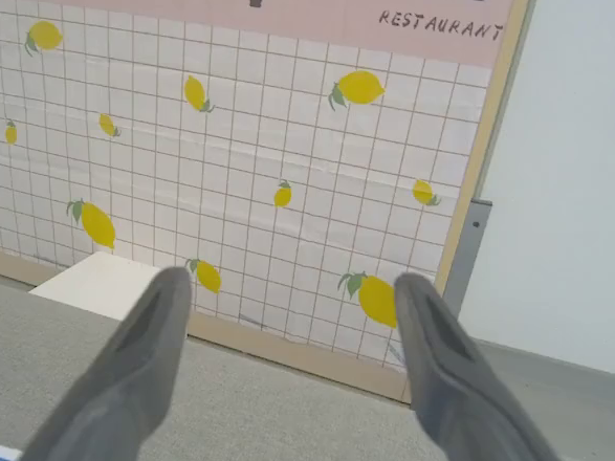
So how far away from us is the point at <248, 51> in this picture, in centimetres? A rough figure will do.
83 centimetres.
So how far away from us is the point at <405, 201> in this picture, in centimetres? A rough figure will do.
85 centimetres.
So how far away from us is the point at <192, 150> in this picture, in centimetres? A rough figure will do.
92 centimetres.
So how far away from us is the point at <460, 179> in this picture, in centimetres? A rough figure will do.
81 centimetres.
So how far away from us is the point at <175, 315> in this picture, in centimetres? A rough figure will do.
9 centimetres.
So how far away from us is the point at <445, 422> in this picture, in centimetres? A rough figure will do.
8 centimetres.
